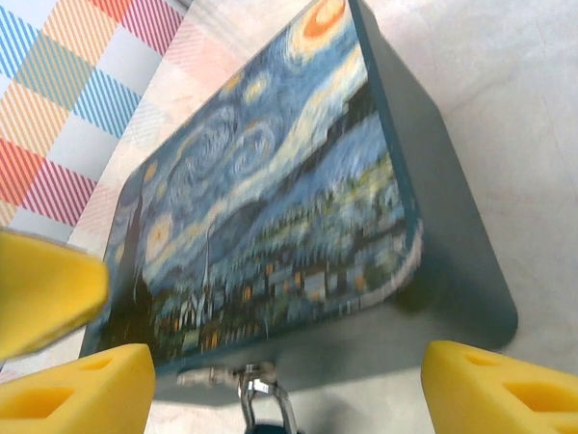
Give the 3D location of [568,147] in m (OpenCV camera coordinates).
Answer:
(0.100, -0.025, 0.136)

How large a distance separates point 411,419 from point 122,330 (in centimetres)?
11.7

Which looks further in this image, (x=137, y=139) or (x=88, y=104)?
(x=88, y=104)

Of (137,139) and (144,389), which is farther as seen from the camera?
(137,139)

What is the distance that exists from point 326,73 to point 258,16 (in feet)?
1.062

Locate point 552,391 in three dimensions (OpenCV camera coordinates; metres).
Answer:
(0.048, 0.032, 0.070)

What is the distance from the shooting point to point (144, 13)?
2.198 ft

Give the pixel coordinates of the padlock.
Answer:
[268,417]

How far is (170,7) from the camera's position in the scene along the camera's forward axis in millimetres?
694

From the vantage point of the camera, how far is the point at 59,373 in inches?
2.89

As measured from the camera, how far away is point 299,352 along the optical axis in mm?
108

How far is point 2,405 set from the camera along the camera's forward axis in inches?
2.51

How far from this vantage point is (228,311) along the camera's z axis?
111 millimetres

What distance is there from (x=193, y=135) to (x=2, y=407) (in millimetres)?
138

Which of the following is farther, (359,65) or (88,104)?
(88,104)

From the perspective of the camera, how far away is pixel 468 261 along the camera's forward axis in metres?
0.100

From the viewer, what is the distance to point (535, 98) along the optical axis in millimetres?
152

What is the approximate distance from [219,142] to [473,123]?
11.1 centimetres
